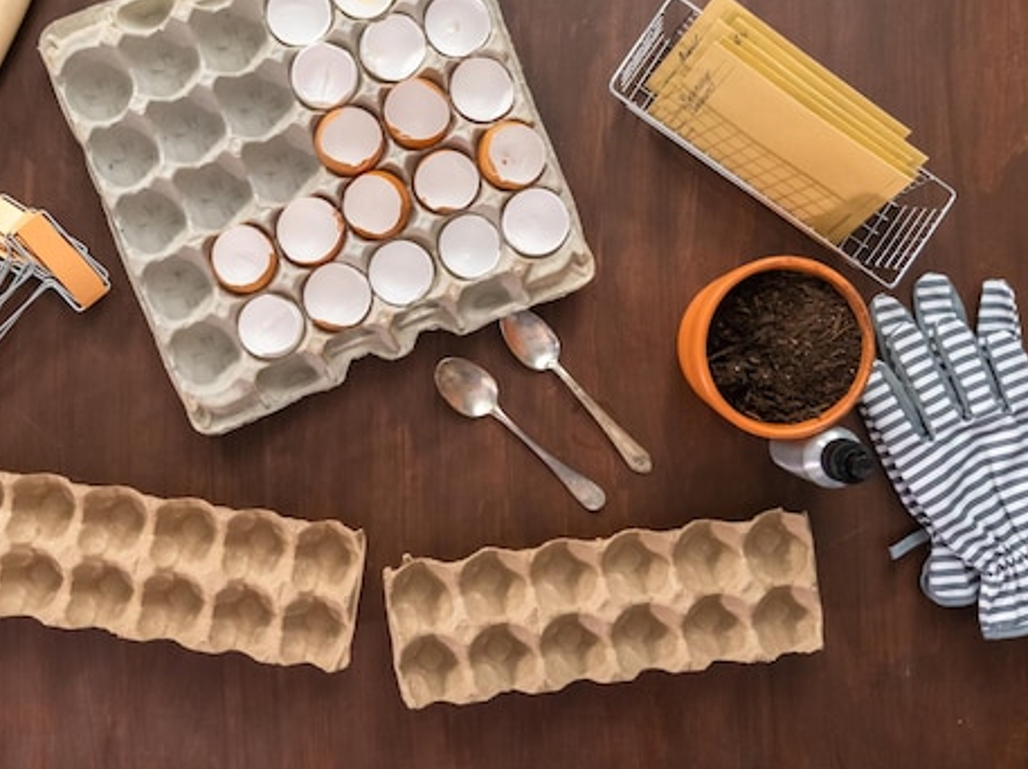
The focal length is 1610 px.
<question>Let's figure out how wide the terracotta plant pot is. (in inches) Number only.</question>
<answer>4.9</answer>
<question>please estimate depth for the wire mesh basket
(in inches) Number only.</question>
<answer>43.4</answer>
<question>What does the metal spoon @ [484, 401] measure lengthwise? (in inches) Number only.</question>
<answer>5.8</answer>
